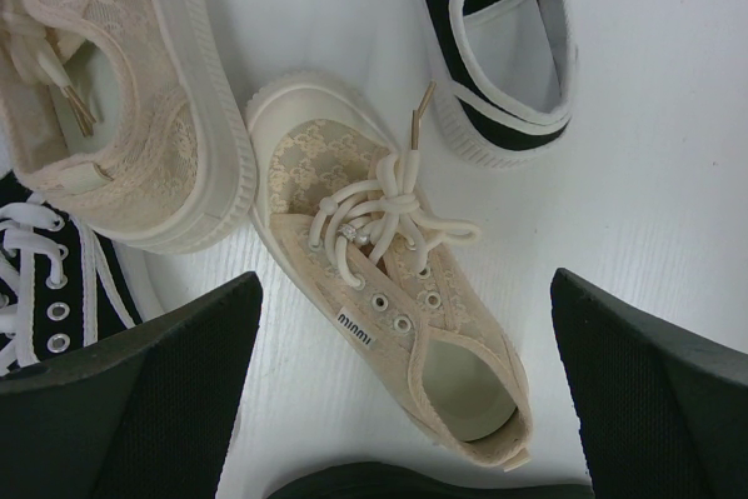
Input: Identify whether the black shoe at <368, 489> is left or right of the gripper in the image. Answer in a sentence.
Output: Measured against the claw, the black shoe at <368, 489> lies left.
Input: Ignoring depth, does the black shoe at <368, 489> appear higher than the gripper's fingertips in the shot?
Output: No.
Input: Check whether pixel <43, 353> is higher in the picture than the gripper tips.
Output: No.
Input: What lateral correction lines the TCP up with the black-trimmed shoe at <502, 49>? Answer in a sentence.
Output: To line the gripper up with the black-trimmed shoe at <502, 49>, it needs to move 60mm to the right.
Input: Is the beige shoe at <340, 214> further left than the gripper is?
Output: yes
